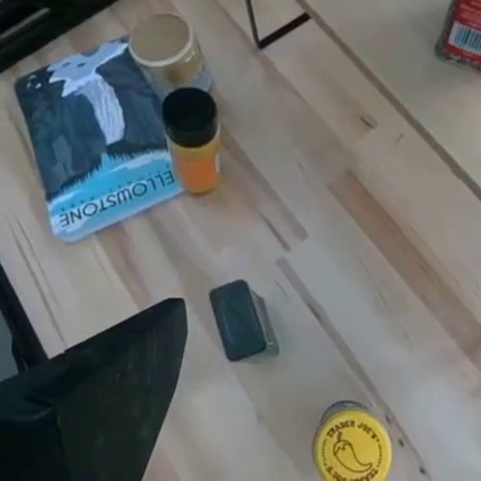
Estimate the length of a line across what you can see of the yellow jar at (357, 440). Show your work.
True size ≈ 4.7 cm
Opposite edges: (314, 440), (389, 440)
Size in pixels = 389 − 314 = 75 px
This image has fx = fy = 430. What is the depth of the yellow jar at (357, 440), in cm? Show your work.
Depth = focal length × true size ÷ size in pixels = 430 × 4.7 ÷ 75 = 26.9 cm
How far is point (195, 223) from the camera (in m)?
0.441
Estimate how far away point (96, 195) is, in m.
0.446
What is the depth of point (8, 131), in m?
0.495
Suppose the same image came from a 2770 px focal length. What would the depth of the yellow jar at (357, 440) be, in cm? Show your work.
Depth = focal length × true size ÷ size in pixels = 2770 × 4.7 ÷ 75 = 173.6 cm
